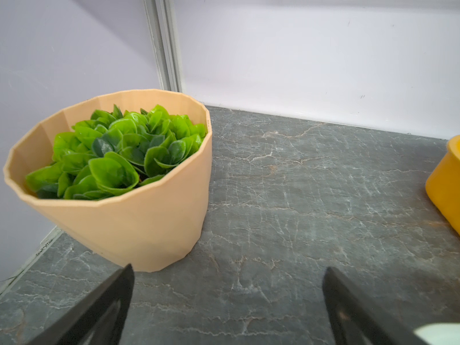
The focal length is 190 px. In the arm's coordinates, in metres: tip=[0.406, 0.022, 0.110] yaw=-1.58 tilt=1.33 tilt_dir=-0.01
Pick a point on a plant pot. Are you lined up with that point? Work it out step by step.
Plant pot: at (128, 209)
Going straight down, the gripper lands at: (222, 332)
Error right in the picture ≈ -0.050 m
Error up in the picture ≈ 0.027 m
Picture right, in the arm's axes = (cos(yaw), sin(yaw)) = (cos(-1.58), sin(-1.58)) = (-0.009, -1.000)
Picture up, in the arm's axes = (-sin(yaw), cos(yaw)) = (1.000, -0.009)
Move = error right × picture right + error up × picture up = -0.050 × (-0.009, -1.000) + 0.027 × (1.000, -0.009) = (0.027, 0.050) m
New position = tip + move = (0.406, 0.022) + (0.027, 0.050) = (0.433, 0.072) m
Distance to move = √(0.027² + 0.050²) = 0.057 m
Lined up (within 0.02 m)? 0.057 ≥ 0.02, so no
